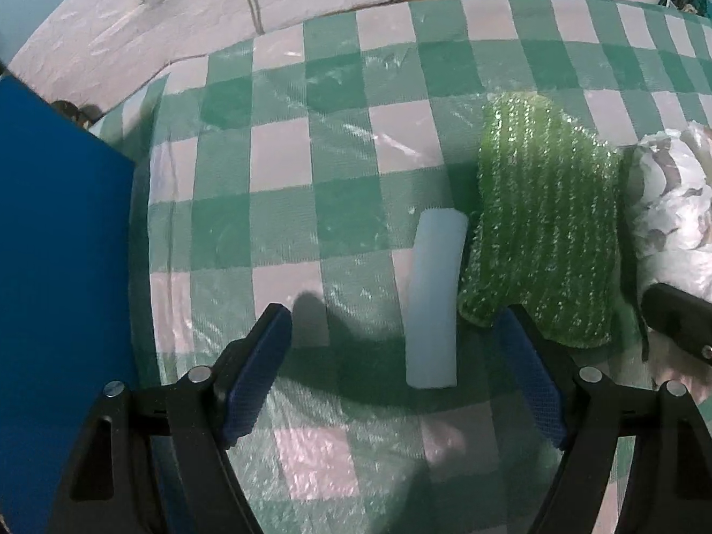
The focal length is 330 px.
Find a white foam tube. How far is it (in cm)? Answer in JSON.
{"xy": [441, 232], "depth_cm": 12.4}
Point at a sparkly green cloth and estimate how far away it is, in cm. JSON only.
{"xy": [545, 248], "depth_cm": 12.3}
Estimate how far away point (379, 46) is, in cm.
15.4
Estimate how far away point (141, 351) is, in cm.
11.7
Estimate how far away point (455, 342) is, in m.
0.117
